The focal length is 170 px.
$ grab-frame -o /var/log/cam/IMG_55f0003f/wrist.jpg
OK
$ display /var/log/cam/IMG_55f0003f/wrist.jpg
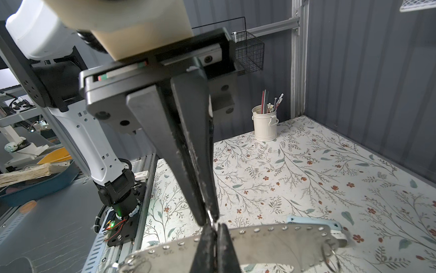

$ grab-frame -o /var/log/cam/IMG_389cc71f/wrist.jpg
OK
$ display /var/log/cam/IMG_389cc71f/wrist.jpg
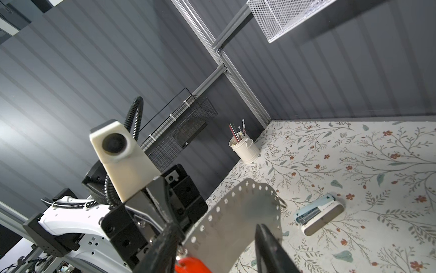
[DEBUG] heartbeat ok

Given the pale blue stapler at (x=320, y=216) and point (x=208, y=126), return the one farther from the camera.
Of the pale blue stapler at (x=320, y=216) and point (x=208, y=126), the one farther from the camera is point (x=208, y=126).
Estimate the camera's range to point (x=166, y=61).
The photo places point (x=166, y=61) at a depth of 763 mm.
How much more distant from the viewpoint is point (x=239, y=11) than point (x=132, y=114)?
Relative to point (x=132, y=114), point (x=239, y=11) is further back by 376 mm.
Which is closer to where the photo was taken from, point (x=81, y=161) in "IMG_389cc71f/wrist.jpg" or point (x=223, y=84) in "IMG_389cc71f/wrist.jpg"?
Of point (x=81, y=161) in "IMG_389cc71f/wrist.jpg" and point (x=223, y=84) in "IMG_389cc71f/wrist.jpg", the one in front from the camera's view is point (x=81, y=161) in "IMG_389cc71f/wrist.jpg".
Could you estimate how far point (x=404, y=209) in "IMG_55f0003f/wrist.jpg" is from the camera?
Seen from the camera, point (x=404, y=209) in "IMG_55f0003f/wrist.jpg" lies at a depth of 367 mm.
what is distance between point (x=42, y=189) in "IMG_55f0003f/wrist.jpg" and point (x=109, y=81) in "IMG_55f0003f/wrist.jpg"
Measured point to point, point (x=42, y=189) in "IMG_55f0003f/wrist.jpg" and point (x=109, y=81) in "IMG_55f0003f/wrist.jpg" are 864 mm apart.
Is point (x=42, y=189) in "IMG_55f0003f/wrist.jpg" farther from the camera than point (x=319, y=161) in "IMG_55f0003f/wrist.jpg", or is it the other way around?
Between point (x=42, y=189) in "IMG_55f0003f/wrist.jpg" and point (x=319, y=161) in "IMG_55f0003f/wrist.jpg", the greater distance from the camera belongs to point (x=42, y=189) in "IMG_55f0003f/wrist.jpg".
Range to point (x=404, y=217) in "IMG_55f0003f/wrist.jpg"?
Along the camera's viewing axis, point (x=404, y=217) in "IMG_55f0003f/wrist.jpg" is 353 mm out.
